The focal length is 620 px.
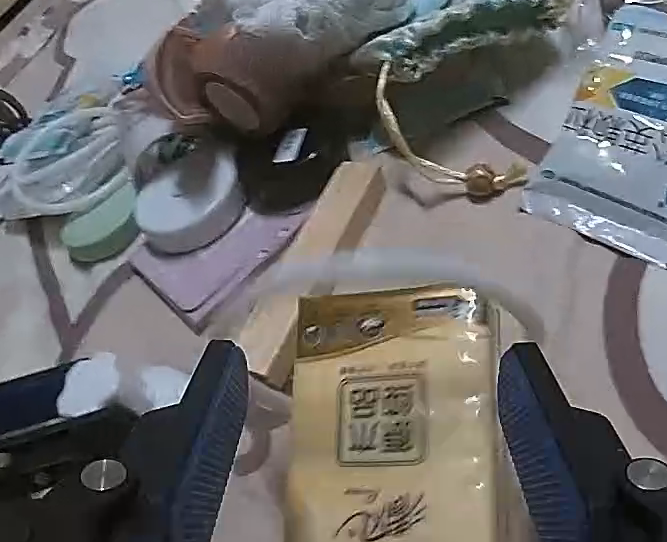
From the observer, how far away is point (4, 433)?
0.646 feet

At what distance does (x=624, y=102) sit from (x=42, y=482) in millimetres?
223

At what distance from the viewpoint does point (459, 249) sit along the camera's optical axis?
209 millimetres

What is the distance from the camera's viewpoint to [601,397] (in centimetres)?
15.7

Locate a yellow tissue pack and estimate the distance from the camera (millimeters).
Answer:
[399, 451], 141 millimeters

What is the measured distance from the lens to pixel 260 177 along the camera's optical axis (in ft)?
0.836

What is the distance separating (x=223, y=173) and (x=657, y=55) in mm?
184

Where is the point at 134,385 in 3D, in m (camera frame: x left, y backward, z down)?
(0.067, -0.199, 0.039)

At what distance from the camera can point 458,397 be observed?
0.462 feet

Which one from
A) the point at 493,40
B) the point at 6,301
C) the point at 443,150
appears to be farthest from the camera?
the point at 6,301

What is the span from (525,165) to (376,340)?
9.9 centimetres

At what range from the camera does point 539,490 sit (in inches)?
3.67

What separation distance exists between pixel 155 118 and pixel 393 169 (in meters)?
0.117

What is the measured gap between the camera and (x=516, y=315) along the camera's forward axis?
0.185m

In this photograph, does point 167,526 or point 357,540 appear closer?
point 167,526

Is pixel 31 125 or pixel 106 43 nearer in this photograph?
pixel 31 125

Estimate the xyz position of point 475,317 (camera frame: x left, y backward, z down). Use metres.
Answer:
(-0.034, -0.148, 0.012)

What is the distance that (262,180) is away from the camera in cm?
25.3
